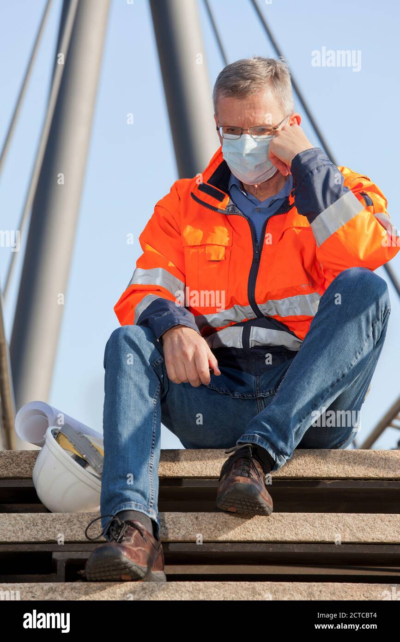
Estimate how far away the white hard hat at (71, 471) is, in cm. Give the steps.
Opposite edges: (64, 429), (64, 513)
Physical span ≈ 24.3 cm
Apparent span = 513 − 429 = 84 px
Focal length ≈ 1520 px
Distance from the camera = focal length × physical span / apparent span = 1520 × 24.3 / 84 = 439.7 cm
